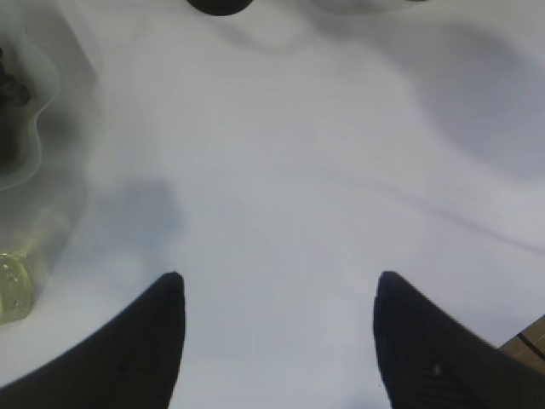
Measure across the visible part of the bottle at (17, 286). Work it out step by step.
True size ≈ 5.6 cm
Endpoints: (17, 253), (17, 319)
Size in the image = 319 - 253 = 66 px
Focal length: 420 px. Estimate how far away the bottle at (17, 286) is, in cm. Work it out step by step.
Depth = focal length * true size / size in the image = 420 * 5.6 / 66 = 35.6 cm
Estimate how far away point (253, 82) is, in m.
0.41
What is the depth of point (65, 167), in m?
0.38
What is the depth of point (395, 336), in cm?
10.2
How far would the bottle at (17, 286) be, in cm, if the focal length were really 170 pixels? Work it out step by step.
Depth = focal length * true size / size in the image = 170 * 5.6 / 66 = 14.4 cm
